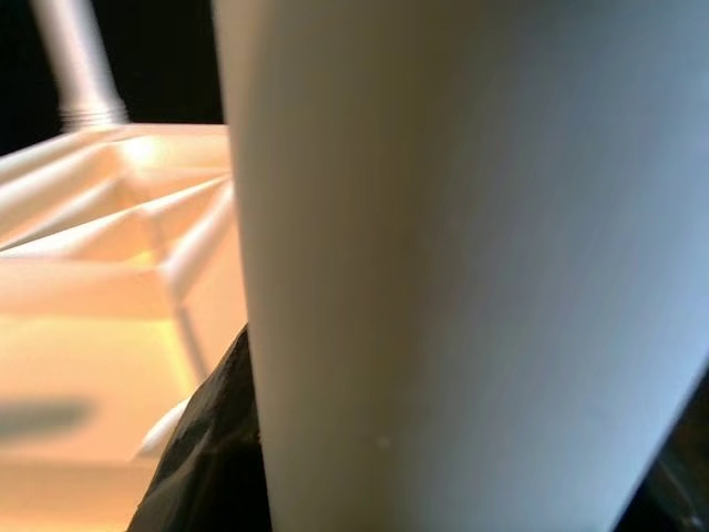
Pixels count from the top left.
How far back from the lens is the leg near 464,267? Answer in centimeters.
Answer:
4.9 cm
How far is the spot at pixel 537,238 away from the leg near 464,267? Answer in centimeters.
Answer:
0.8 cm
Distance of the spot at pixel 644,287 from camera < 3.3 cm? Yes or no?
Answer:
no
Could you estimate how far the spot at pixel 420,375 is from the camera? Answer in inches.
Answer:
2.1 in
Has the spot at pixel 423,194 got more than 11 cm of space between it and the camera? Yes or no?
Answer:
no
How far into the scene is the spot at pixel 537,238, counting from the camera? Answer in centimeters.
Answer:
4.8 cm
